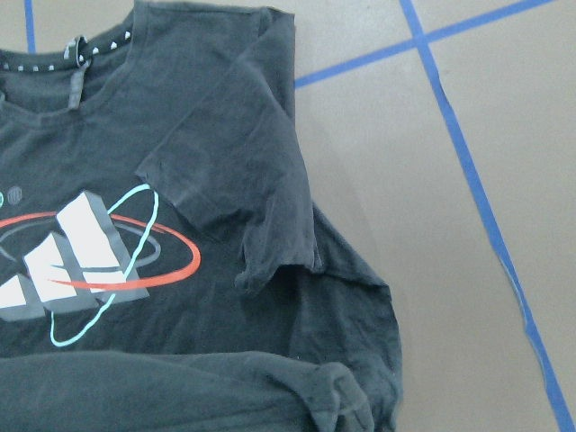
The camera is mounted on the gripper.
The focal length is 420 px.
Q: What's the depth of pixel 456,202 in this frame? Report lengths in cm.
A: 33.8 cm from the camera.
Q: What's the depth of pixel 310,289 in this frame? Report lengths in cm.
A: 34.0 cm from the camera.
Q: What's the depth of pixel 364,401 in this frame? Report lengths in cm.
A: 24.9 cm from the camera.
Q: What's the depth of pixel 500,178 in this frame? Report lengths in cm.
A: 33.5 cm from the camera.
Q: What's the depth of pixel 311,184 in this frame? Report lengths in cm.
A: 36.7 cm from the camera.
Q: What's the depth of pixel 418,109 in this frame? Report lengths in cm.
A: 36.3 cm from the camera.
